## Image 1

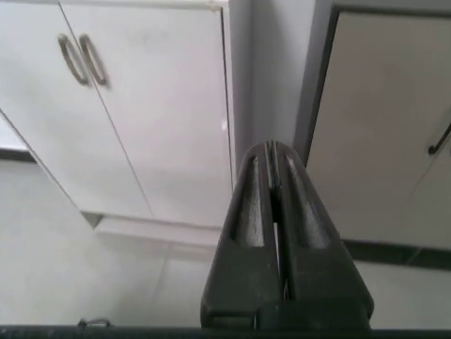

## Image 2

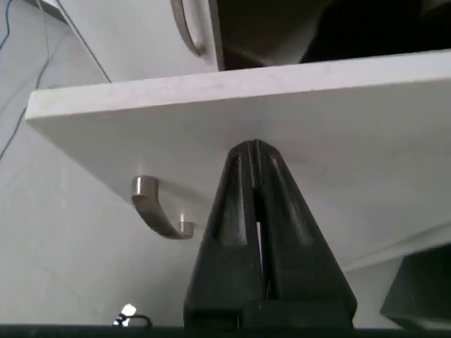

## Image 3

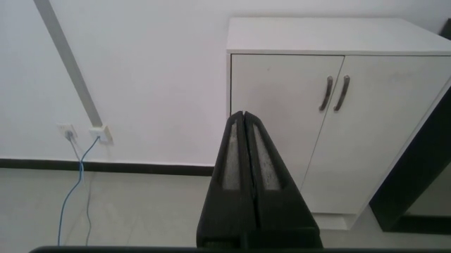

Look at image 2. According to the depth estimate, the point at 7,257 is 1.00 meters from the camera.
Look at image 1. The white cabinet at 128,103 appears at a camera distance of 0.74 meters.
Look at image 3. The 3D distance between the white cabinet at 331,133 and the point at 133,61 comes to 0.76 meters.
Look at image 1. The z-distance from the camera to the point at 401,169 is 0.81 meters.
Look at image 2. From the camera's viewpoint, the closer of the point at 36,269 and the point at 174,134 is the point at 174,134.
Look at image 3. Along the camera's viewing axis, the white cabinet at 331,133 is 0.70 meters out.
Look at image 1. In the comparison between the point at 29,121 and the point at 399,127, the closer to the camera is the point at 399,127.
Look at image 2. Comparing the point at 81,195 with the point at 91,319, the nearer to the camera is the point at 91,319.
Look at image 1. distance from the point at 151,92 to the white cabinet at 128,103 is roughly 0.08 meters
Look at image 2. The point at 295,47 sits 0.39 meters from the camera.
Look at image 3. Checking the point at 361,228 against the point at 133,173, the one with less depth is the point at 361,228.
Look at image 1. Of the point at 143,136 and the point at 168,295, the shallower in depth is the point at 143,136.
